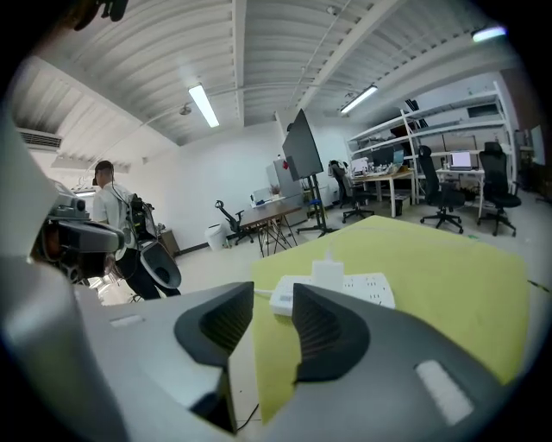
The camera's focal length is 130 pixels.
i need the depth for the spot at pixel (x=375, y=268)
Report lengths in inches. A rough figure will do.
10 inches

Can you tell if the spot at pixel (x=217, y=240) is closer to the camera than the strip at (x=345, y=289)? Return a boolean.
false

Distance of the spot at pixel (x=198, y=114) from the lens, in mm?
1966 millimetres

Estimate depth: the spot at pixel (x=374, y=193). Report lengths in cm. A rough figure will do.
295 centimetres

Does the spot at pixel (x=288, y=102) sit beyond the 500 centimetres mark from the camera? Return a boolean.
false

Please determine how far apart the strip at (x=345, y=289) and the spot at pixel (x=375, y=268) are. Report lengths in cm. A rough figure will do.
13 centimetres

